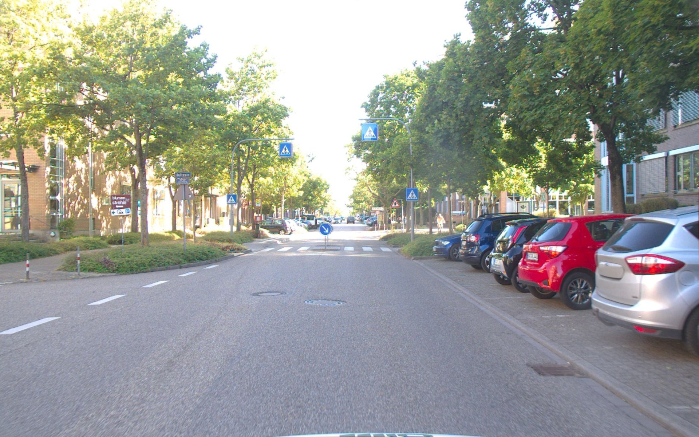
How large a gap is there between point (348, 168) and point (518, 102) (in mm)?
57029

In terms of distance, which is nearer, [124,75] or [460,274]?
[460,274]

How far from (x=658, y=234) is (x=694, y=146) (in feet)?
94.8

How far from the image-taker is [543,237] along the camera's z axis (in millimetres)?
10647

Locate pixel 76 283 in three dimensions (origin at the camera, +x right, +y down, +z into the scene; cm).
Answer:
(-770, 179, 1623)

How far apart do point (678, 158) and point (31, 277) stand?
3260cm

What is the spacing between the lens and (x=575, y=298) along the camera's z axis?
9.67 metres

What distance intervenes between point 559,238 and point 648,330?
369 cm

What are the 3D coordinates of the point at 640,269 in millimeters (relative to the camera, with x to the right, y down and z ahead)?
(3123, 569, 6428)

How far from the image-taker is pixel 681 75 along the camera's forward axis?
11.3 m

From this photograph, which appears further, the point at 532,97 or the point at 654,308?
the point at 532,97

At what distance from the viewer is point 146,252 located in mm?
20734

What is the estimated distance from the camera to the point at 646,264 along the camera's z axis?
633cm

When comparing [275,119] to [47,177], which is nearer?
[47,177]

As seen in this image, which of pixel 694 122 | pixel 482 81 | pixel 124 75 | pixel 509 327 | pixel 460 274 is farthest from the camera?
pixel 694 122

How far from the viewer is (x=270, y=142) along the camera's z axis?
3993cm

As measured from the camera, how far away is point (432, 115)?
750 inches

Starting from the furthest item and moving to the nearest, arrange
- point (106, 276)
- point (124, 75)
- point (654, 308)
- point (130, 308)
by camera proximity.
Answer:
point (124, 75), point (106, 276), point (130, 308), point (654, 308)

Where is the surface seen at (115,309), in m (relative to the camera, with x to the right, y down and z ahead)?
(-4.30, 1.61, 10.56)

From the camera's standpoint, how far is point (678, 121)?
3307 centimetres

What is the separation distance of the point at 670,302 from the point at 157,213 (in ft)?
171

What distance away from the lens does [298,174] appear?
63.2 metres

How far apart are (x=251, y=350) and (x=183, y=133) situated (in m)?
18.5
